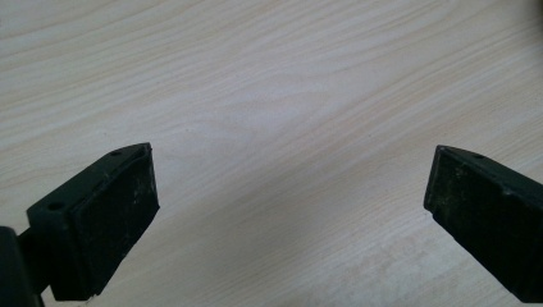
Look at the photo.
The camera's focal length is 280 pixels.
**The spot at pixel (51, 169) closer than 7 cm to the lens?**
Nope.

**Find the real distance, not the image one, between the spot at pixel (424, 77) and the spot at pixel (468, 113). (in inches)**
Close to 1.5 in.

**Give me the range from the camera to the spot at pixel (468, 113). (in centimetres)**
Roughly 19.2 cm from the viewpoint.

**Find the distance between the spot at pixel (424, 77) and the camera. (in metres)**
Somewhere near 0.197 m.

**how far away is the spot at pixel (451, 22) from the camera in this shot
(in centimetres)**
Roughly 21.0 cm.

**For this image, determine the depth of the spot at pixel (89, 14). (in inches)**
Around 7.6 in.

